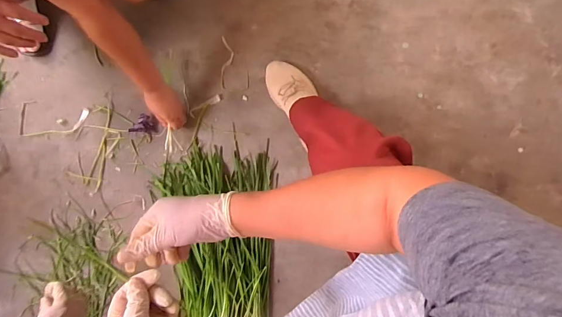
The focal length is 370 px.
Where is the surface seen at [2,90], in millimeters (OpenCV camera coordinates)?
(-728, -175, 1005)

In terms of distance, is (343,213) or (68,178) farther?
(68,178)

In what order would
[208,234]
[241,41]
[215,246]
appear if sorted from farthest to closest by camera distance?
[241,41] > [215,246] > [208,234]

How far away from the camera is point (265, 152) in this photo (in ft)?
2.925

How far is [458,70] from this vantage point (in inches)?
34.63

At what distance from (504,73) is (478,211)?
756mm

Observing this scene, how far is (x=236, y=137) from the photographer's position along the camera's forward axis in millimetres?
900

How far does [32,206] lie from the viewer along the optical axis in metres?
0.969

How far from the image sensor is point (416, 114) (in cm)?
86.9

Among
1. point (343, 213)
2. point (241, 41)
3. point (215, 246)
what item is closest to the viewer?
point (343, 213)

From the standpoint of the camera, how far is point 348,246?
388 mm

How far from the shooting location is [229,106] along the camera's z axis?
911 mm

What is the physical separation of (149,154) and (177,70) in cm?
22.2

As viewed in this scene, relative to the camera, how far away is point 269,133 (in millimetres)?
897

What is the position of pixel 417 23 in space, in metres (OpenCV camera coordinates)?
(0.336, -0.329, 0.904)

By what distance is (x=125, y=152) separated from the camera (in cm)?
92.8

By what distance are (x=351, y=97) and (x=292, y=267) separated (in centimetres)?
42.7

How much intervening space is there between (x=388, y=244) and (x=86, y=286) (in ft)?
2.684

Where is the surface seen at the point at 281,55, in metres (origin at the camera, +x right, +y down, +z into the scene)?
(0.002, -0.252, 0.920)

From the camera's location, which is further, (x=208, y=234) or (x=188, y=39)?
(x=188, y=39)

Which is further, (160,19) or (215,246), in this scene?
(160,19)

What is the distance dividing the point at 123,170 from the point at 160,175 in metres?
0.099

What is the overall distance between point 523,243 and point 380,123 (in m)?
0.687
